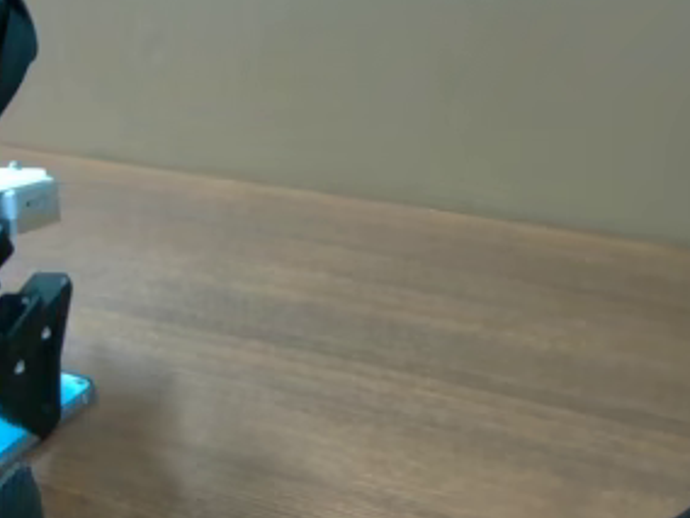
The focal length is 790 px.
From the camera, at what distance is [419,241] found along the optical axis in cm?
59.3

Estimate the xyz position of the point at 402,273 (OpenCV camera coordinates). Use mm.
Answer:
(41, 10, 549)

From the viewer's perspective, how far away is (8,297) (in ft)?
1.176

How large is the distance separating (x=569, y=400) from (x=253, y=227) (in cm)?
29.6

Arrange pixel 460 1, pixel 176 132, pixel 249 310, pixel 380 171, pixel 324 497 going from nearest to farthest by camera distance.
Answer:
pixel 324 497, pixel 249 310, pixel 460 1, pixel 380 171, pixel 176 132

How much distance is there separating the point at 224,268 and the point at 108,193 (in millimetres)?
184

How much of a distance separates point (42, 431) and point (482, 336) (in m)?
0.242

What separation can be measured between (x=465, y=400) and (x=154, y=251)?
10.69 inches

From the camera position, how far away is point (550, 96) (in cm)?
57.8

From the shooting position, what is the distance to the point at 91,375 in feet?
1.474

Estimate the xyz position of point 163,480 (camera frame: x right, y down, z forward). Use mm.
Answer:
(-81, 101, 374)

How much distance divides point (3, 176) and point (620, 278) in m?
0.387

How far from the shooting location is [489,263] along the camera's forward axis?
55.8cm

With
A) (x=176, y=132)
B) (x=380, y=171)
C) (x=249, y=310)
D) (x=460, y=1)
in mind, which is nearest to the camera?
(x=249, y=310)

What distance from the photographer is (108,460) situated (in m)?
0.388

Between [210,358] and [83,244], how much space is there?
19.0 centimetres

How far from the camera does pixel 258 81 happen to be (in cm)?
67.0

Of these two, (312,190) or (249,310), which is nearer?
(249,310)

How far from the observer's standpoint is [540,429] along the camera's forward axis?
397 millimetres

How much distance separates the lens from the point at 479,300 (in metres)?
0.512

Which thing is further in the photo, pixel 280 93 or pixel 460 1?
pixel 280 93

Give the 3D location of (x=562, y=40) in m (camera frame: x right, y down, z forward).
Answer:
(0.160, -0.160, 0.558)

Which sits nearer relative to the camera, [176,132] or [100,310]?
[100,310]
